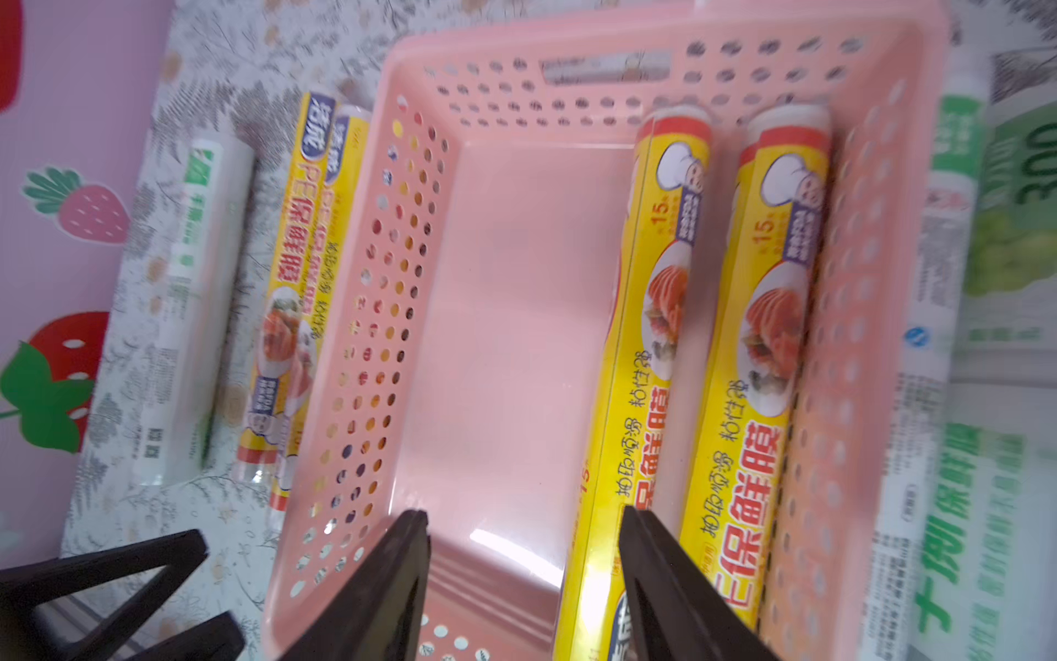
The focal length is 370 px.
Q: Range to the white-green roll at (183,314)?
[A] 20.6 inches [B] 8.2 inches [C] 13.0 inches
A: C
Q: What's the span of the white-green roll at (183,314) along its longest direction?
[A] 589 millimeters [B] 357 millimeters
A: B
